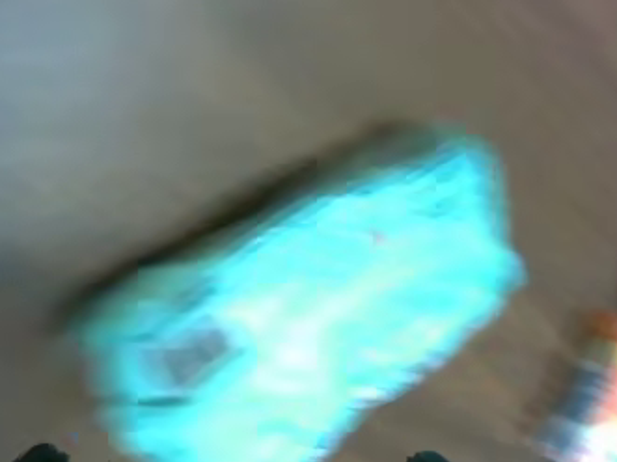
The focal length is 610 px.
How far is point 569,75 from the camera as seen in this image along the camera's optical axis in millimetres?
257

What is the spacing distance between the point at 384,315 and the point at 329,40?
0.271 feet

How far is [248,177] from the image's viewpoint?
0.541ft

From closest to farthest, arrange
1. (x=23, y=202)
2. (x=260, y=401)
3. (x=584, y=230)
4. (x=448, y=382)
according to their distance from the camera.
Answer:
(x=23, y=202) < (x=260, y=401) < (x=448, y=382) < (x=584, y=230)

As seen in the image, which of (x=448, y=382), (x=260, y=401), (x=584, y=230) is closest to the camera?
(x=260, y=401)

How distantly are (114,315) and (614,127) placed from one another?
0.25 m

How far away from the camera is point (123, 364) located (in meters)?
0.14

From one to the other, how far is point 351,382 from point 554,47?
0.510 feet

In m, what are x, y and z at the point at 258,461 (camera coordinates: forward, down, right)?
(0.166, 0.065, -0.014)

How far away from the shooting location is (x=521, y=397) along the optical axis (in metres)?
0.29

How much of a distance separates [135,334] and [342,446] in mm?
104

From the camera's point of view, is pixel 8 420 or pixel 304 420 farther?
pixel 304 420

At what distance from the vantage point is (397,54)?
0.19 m

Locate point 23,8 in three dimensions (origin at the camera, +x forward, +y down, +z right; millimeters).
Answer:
(120, -46, -58)

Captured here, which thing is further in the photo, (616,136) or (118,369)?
(616,136)

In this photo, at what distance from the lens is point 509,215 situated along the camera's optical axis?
251 millimetres

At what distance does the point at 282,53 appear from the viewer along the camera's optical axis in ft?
0.54

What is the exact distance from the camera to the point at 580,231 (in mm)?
291

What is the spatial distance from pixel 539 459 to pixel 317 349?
0.20m

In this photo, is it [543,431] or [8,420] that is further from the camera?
[543,431]

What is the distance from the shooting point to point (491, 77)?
0.735ft

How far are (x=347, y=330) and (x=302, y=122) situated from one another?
6.2cm

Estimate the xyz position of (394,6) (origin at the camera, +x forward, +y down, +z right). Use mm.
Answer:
(187, -67, 25)
